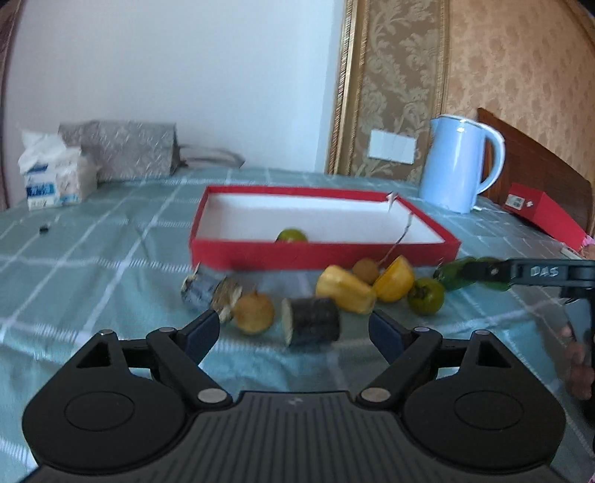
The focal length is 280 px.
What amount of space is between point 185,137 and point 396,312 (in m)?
0.790

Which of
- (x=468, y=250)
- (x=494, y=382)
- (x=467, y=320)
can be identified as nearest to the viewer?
(x=494, y=382)

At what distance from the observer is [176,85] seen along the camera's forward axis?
0.683m

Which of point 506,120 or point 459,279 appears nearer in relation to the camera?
point 459,279

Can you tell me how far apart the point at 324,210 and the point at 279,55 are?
0.603 m

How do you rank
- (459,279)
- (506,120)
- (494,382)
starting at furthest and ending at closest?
(506,120), (459,279), (494,382)

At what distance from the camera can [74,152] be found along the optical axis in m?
0.356

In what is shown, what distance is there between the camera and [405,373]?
0.068 m

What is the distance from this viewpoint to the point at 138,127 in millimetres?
467

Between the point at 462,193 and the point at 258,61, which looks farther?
the point at 258,61

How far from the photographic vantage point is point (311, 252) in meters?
0.261

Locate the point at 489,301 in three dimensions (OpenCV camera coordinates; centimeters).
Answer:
(22.0, 6.2, 25.5)

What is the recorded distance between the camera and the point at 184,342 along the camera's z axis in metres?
0.097

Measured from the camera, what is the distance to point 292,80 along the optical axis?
751mm

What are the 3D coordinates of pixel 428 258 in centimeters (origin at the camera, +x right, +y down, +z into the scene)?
(15.7, 1.3, 30.0)

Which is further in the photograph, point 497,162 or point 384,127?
point 384,127

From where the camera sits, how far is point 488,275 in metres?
0.193

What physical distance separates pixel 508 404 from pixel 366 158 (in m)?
0.855

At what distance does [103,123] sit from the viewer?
0.441 metres

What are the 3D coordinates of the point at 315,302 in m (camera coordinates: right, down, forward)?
(0.014, 0.036, 0.181)

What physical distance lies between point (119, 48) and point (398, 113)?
3.047ft

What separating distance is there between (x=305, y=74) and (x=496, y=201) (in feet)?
2.800

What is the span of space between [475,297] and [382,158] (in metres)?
0.669
